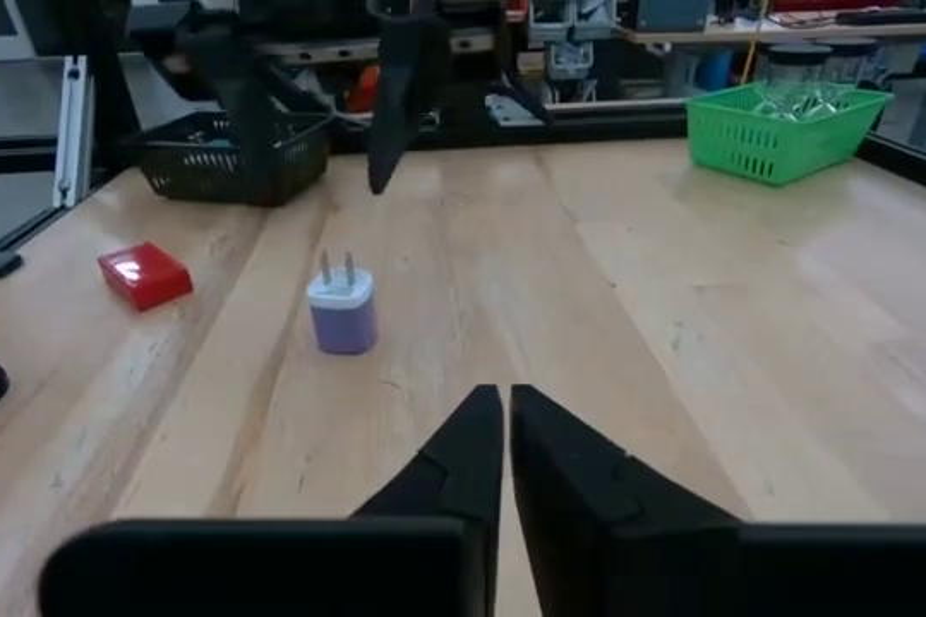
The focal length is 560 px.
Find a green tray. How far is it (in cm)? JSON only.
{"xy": [763, 148], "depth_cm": 46.1}
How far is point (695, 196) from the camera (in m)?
0.457
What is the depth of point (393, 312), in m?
0.323
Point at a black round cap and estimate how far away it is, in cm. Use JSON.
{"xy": [786, 53], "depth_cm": 45.3}
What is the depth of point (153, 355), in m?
0.295
